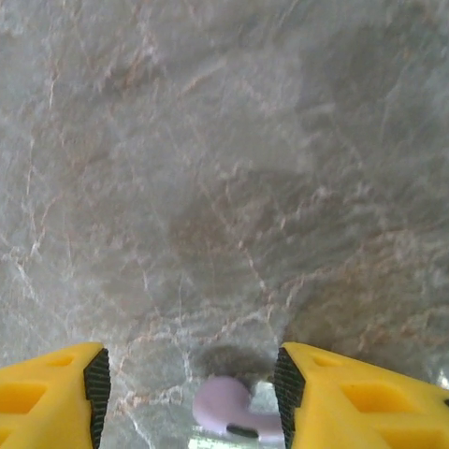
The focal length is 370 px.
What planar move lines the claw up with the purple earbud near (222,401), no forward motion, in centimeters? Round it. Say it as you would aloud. Right one centimetre / down one centimetre.
